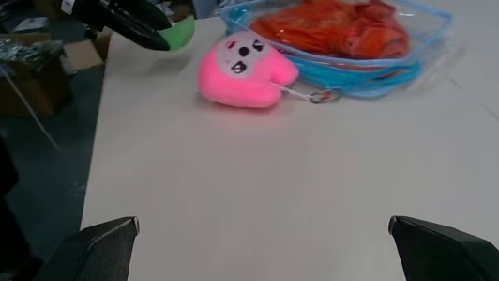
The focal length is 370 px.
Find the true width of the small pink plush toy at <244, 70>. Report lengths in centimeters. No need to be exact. About 8 cm across.
